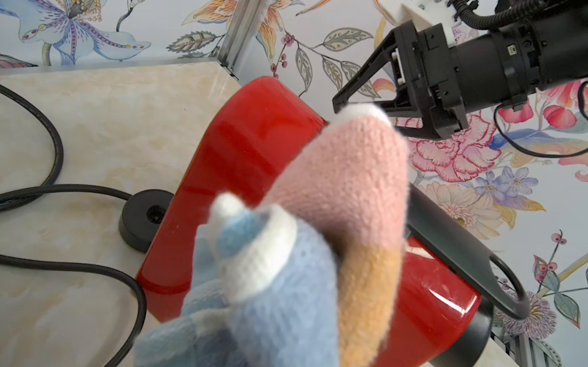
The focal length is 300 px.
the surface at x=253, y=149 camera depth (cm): 16.4
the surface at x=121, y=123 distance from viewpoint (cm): 37.4
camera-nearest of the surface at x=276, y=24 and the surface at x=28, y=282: surface at x=28, y=282
